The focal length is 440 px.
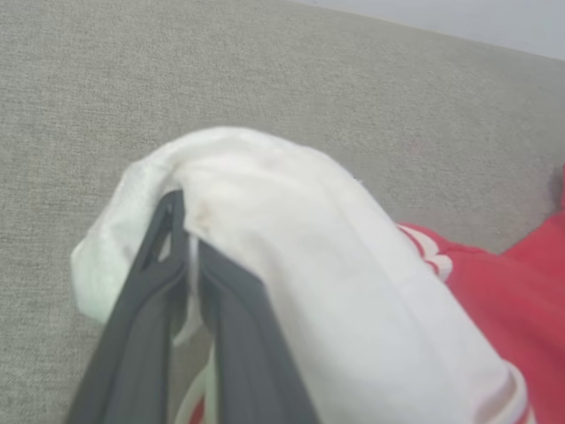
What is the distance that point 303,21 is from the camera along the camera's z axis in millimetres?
377

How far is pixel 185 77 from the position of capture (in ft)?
0.874

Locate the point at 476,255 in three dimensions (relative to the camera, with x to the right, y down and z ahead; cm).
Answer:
(10.1, 2.2, 25.3)

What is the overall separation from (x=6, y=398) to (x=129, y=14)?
0.261m

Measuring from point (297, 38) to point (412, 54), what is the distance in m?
0.120

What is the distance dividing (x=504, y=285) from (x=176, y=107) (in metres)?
0.197

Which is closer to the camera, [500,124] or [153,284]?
[153,284]

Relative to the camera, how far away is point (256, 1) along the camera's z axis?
37.5 cm

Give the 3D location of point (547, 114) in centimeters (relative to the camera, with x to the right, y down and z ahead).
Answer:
(23.4, -8.8, 42.0)

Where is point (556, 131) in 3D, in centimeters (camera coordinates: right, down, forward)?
(23.1, -7.0, 40.2)

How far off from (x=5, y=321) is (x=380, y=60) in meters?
0.338

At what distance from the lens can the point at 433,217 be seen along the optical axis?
27.0 centimetres

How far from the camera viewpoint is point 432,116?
0.343 metres

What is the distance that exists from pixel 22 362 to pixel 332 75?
0.905 feet

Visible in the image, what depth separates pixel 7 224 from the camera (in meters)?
0.169

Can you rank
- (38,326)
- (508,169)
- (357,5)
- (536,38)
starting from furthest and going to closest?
(536,38) > (357,5) > (508,169) > (38,326)

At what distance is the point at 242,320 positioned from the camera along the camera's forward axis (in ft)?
0.232

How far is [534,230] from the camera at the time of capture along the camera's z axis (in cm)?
29.5

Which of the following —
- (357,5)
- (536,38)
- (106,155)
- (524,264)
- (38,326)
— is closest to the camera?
(38,326)

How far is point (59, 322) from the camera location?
0.158m

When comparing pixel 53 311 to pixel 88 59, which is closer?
pixel 53 311

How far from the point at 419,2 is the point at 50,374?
0.671 meters
